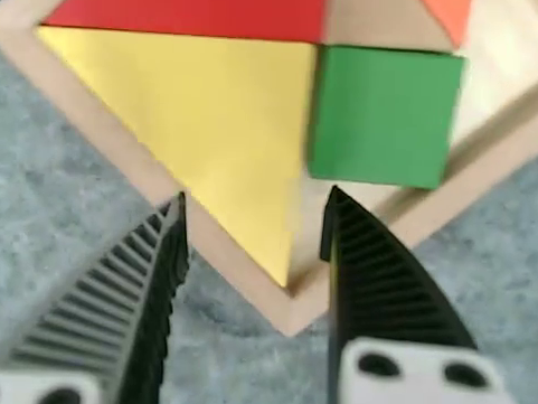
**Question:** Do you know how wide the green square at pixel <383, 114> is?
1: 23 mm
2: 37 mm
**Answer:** 2

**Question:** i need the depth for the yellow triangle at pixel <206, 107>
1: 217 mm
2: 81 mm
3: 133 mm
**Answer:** 3

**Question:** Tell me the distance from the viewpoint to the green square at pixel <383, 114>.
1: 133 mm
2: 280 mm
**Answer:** 1

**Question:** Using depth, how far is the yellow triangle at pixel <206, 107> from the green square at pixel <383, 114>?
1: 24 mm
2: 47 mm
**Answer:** 2

